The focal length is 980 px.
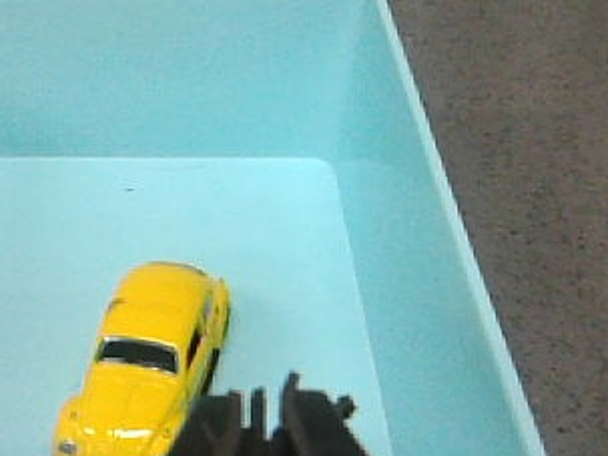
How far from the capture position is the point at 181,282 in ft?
1.203

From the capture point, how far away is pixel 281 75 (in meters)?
0.466

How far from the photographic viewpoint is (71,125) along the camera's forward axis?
47.1 centimetres

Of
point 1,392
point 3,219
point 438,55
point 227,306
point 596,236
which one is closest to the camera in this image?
point 1,392

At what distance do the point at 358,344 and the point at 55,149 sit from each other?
0.184 m

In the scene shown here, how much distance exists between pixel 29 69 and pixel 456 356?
25.5 cm

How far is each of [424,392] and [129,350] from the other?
103 mm

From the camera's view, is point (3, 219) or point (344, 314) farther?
point (3, 219)

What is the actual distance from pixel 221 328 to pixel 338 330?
2.08 inches

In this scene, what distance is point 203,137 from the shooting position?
484mm

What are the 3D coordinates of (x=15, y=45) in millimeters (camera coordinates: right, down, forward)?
(-131, -83, 441)

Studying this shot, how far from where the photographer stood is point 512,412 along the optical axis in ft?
0.836

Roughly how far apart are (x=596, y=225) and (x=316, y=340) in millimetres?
163

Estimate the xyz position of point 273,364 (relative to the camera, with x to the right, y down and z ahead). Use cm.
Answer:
(-1.2, 5.5, 39.2)

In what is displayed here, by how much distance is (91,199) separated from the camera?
18.13 inches

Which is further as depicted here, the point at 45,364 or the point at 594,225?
the point at 594,225

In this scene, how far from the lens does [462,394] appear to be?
0.293 metres

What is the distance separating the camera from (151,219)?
45.3cm

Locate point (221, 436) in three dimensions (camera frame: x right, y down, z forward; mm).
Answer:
(-9, 23, 107)

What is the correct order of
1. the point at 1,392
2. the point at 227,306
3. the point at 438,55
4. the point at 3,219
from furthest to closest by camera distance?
1. the point at 438,55
2. the point at 3,219
3. the point at 227,306
4. the point at 1,392

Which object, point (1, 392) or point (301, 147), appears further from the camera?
point (301, 147)

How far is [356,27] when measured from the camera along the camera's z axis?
0.448 metres

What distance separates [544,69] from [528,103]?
0.043m
